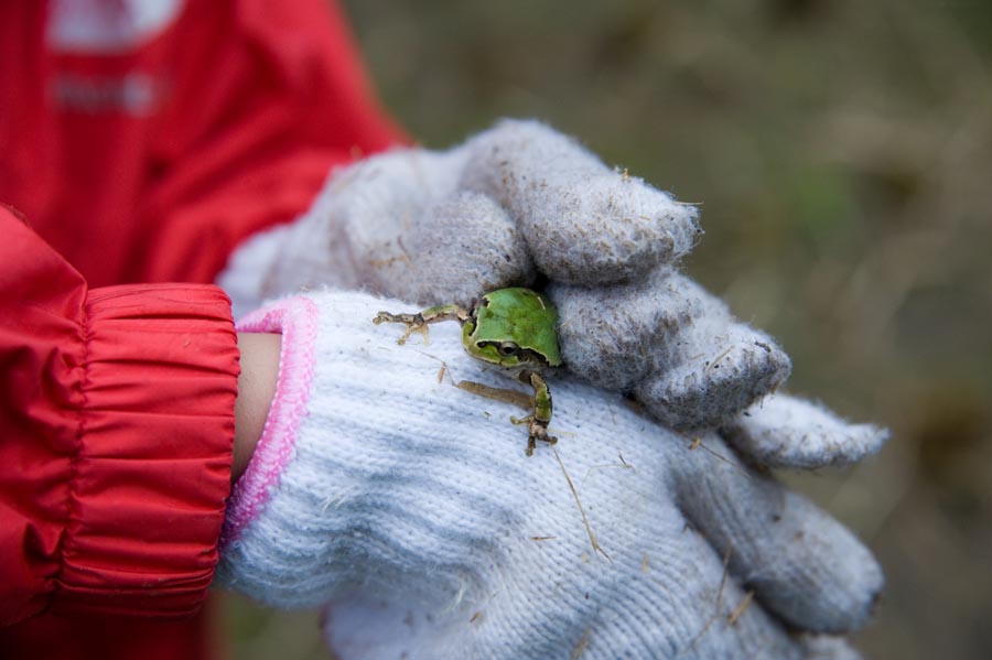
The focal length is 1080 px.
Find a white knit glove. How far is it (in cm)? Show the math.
Pixel: (524, 245)
Edges: (316, 201), (788, 359)
Apparent size = √((788 - 316)² + (359 - 201)²) = 498 px
True size ≈ 11.4 cm
Distance = focal length · true size / apparent size = 1080 · 11.4 / 498 = 24.7 cm
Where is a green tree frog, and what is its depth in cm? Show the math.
Pixel: (505, 343)
Edges: (379, 312), (549, 389)
Apparent size = √((549 - 379)² + (389 - 312)²) = 187 px
True size ≈ 4.2 cm
Distance = focal length · true size / apparent size = 1080 · 4.2 / 187 = 24.3 cm
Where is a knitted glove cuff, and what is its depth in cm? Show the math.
Pixel: (280, 410)
Edges: (223, 549), (302, 298)
Apparent size = √((302 - 223)² + (549 - 298)²) = 263 px
True size ≈ 5.7 cm
Distance = focal length · true size / apparent size = 1080 · 5.7 / 263 = 23.4 cm
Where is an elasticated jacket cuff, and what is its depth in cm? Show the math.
Pixel: (150, 450)
Edges: (130, 612), (170, 288)
Apparent size = √((170 - 130)² + (612 - 288)²) = 326 px
True size ≈ 6.7 cm
Distance = focal length · true size / apparent size = 1080 · 6.7 / 326 = 22.2 cm
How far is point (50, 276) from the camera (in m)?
0.220
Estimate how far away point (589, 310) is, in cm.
23.9
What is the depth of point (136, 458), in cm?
21.8
